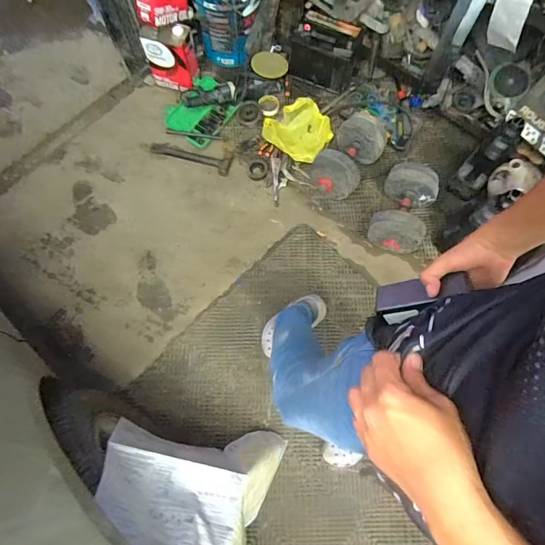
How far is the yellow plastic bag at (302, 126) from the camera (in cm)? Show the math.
Opposite edges: (264, 118), (313, 160)
True size parallel to the image plane ~ 25.8 cm
Size in pixels = sqrt((313 - 264)**2 + (160 - 118)**2) = 65 px
Focal length ~ 380 px
Distance = focal length * true size / size in pixels = 380 * 25.8 / 65 = 150.8 cm
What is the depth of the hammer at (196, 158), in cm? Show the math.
Opposite edges: (150, 149), (231, 165)
True size parallel to the image plane ~ 33.6 cm
Size in pixels = sqrt((231 - 150)**2 + (165 - 149)**2) = 83 px
Distance = focal length * true size / size in pixels = 380 * 33.6 / 83 = 153.8 cm
